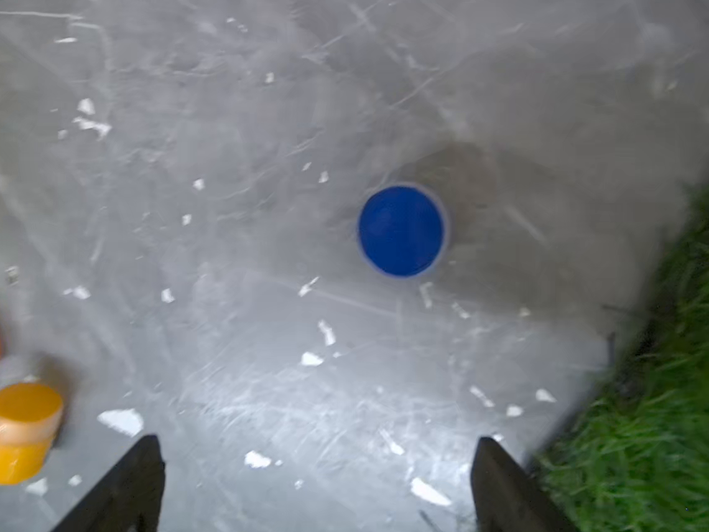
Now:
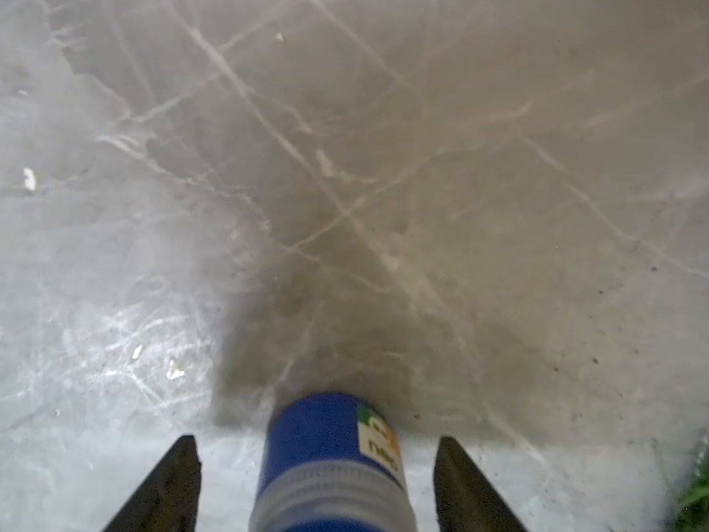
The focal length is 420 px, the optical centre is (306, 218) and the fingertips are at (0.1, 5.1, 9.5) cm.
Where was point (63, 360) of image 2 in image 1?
[269, 170]
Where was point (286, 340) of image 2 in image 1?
[385, 158]
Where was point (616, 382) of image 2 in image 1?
[594, 189]
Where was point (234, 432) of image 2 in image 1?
[352, 217]
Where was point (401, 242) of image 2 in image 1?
[451, 101]
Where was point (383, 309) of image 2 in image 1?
[440, 140]
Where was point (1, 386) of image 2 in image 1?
[238, 185]
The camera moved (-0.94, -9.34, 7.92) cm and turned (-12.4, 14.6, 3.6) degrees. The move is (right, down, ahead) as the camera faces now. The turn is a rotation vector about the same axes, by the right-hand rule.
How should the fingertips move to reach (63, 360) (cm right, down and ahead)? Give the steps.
Same point in image 1: (269, 170)
Lens distortion: small
Without the rotation = (269, 170) rotated by (12.4, -14.6, -3.6) degrees = (144, 74)
Disparity in y = 74 - 360 = -286 px
Pixels from centre = 74 - 218 = -144 px
Depth = (focal length · move down - pixels from centre · move ahead) / disparity = (420 · (-9.34) - (-144) · 7.92) / (-286) = (-3922.8 - (-1140.48)) / (-286) = -2782.32 / (-286) = 9.7 cm
Right of the camera ≈ -5.7 cm
Down from the camera ≈ 3.1 cm
Offset = (right, down, depth) - fingertips = (-5.7, 3.1, 9.7) - (0.1, 5.1, 9.5) = (-5.8, -2.0, 0.2) cm
Between the fingers? no
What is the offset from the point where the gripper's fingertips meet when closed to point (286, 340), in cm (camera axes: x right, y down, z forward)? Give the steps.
Same point in image 1: (385, 158)
Lens distortion: small
Without the rotation = (385, 158) rotated by (12.4, -14.6, -3.6) degrees = (271, 60)
Disparity in y = 60 - 340 = -280 px
Pixels from centre = 60 - 218 = -158 px
Depth = (focal length · move down - pixels from centre · move ahead) / disparity = (420 · (-9.34) - (-158) · 7.92) / (-280) = (-3922.8 - (-1251.36)) / (-280) = -2671.44 / (-280) = 9.5 cm
Right of the camera ≈ -0.5 cm
Down from the camera ≈ 2.6 cm
Offset = (right, down, depth) - fingertips = (-0.5, 2.6, 9.5) - (0.1, 5.1, 9.5) = (-0.6, -2.5, 0.0) cm
Between the fingers? no
